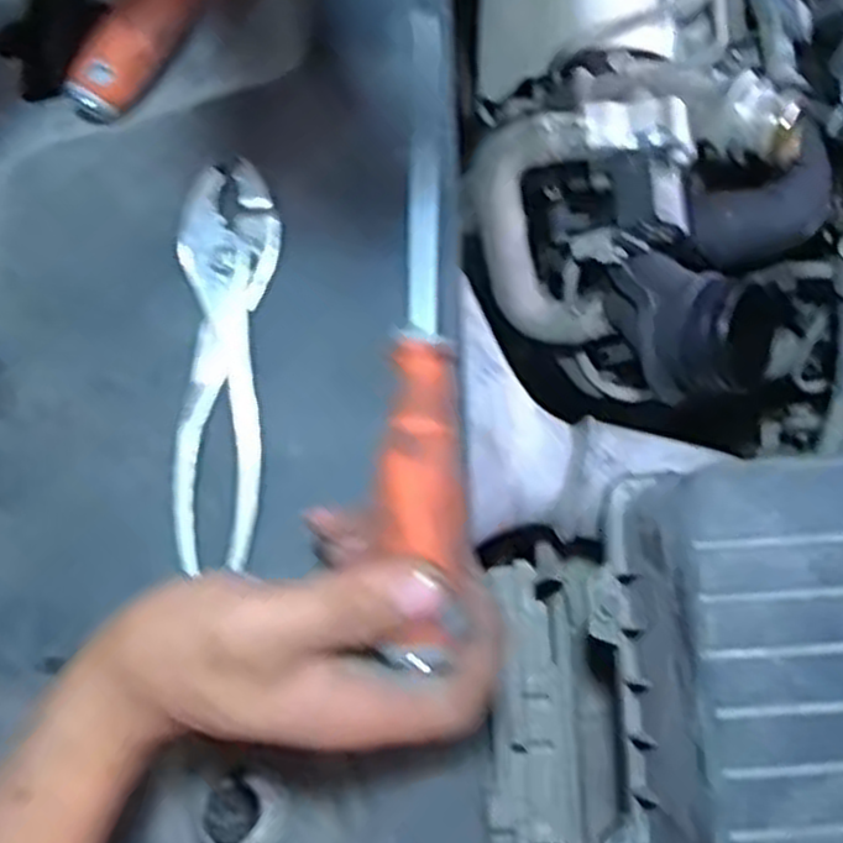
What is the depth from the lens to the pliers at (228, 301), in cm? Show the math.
Edges: (240, 158), (233, 572)
Real span across the view ≈ 17.9 cm
Apparent span = sqrt((240 - 233)^2 + (572 - 158)^2) = 414 px
Focal length ≈ 940 px
Depth = focal length * real span / apparent span = 940 * 17.9 / 414 = 40.6 cm
